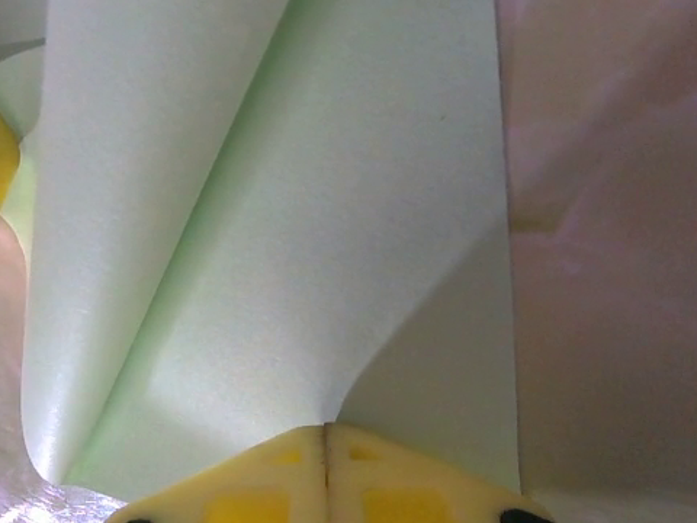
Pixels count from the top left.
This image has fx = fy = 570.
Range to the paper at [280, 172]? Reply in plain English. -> The paper at [280, 172] has a depth from the camera of 76 millimetres.
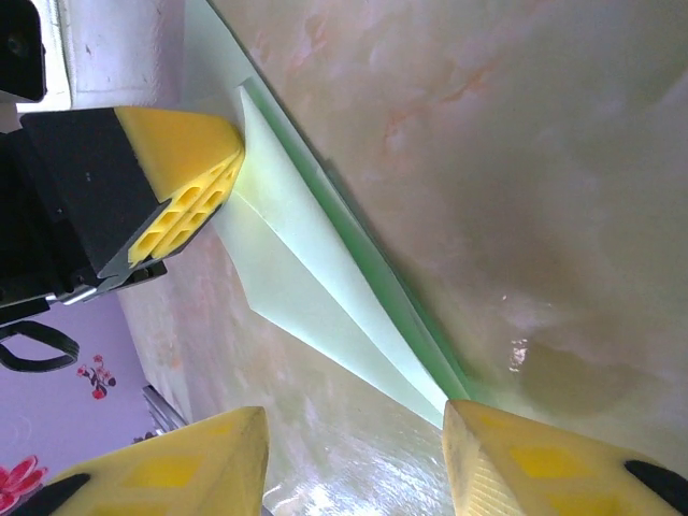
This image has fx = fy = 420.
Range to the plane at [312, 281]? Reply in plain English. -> The plane at [312, 281] has a depth from the camera of 155 millimetres.
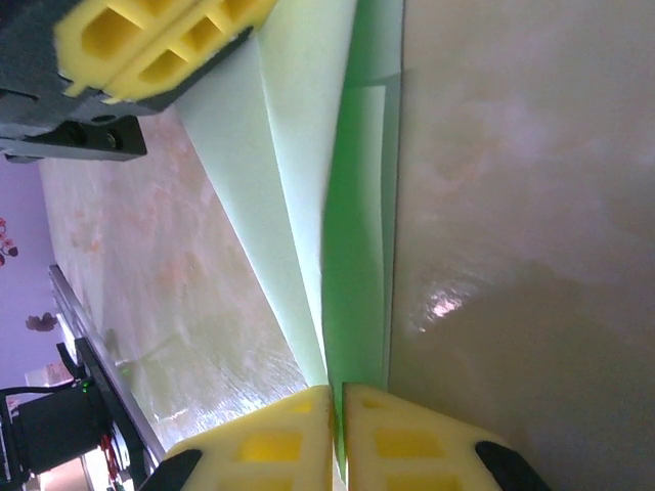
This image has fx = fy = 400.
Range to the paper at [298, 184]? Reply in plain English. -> The paper at [298, 184] has a depth from the camera of 95 millimetres.
